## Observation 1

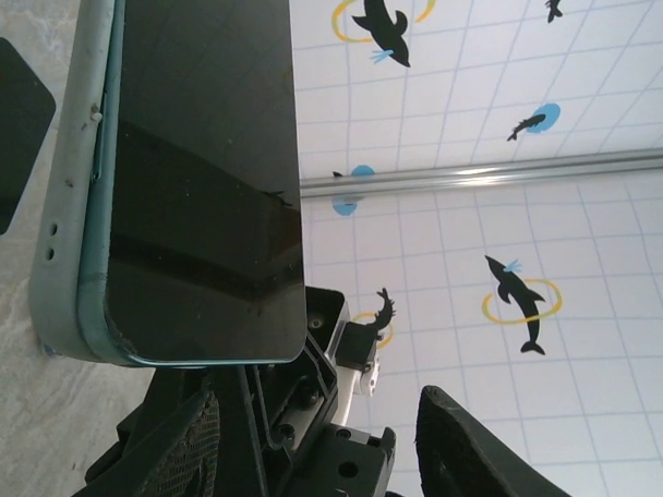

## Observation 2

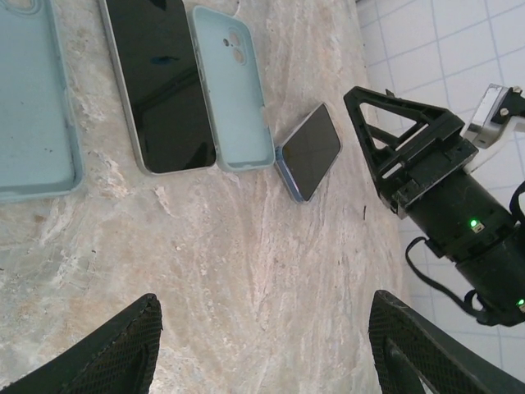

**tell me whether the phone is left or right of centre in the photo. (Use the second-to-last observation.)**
left

